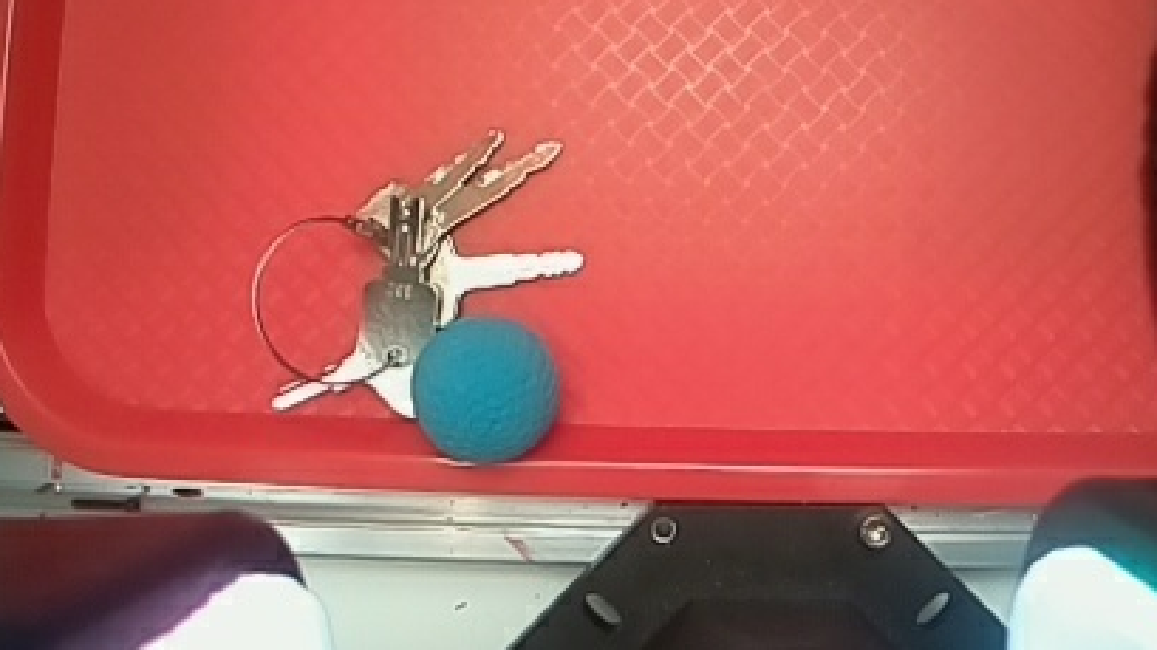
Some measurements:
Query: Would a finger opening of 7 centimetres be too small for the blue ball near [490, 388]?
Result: No
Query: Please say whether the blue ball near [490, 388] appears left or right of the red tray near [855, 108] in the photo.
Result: Left
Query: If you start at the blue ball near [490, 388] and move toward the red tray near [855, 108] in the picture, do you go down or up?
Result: Up
